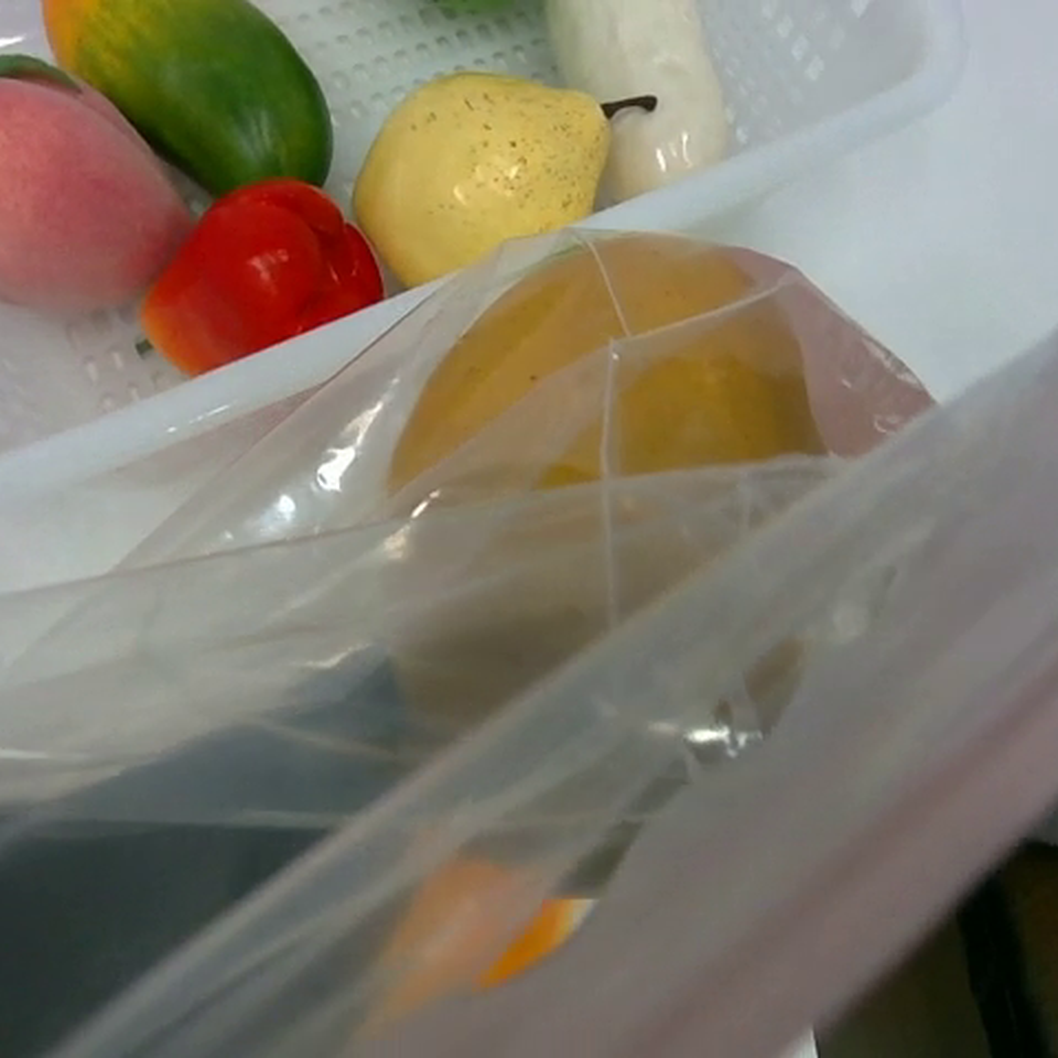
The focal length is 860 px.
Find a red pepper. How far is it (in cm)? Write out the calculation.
Location: (256, 267)
Edge pixels: (141, 316), (354, 226)
Size in pixels = sqrt((354 - 141)^2 + (316 - 226)^2) = 231 px
True size: about 7.4 cm
Distance = focal length * true size / size in pixels = 860 * 7.4 / 231 = 27.5 cm
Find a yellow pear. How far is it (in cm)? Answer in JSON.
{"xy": [479, 168], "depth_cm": 26.3}
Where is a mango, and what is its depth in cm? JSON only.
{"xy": [203, 78], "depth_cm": 27.8}
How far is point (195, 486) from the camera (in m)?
0.299
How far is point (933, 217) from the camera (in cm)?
37.8
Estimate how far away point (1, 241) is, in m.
0.244
